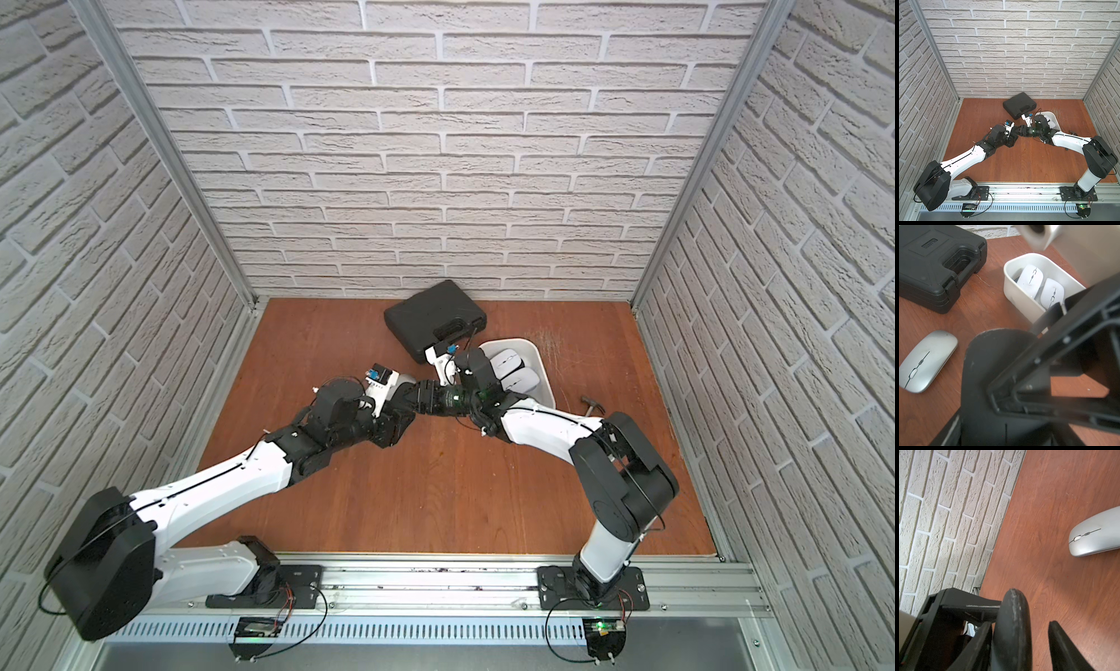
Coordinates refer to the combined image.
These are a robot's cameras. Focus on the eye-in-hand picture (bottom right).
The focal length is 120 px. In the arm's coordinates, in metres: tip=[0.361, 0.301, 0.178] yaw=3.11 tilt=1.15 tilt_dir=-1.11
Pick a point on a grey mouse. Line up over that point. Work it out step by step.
Grey mouse: pixel (1112, 530)
Going straight down, the gripper lands at: (1097, 628)
Offset right in the image: about 0.065 m
Offset up in the image: about 0.125 m
Image right, in the arm's axes = (cos(yaw), sin(yaw)) = (cos(3.11), sin(3.11)) = (-1.000, 0.032)
Image up, in the arm's axes = (-sin(yaw), cos(yaw)) = (-0.032, -1.000)
Move = offset right * image right + offset up * image up = 0.065 * (-1.000, 0.032) + 0.125 * (-0.032, -1.000) = (-0.069, -0.123) m
New position = tip + move = (0.361, 0.301) + (-0.069, -0.123) = (0.292, 0.178) m
Length of the move = sqrt((-0.069)^2 + (-0.123)^2) = 0.141 m
Lined up to begin with (within 0.02 m)? 0.141 >= 0.02, so no
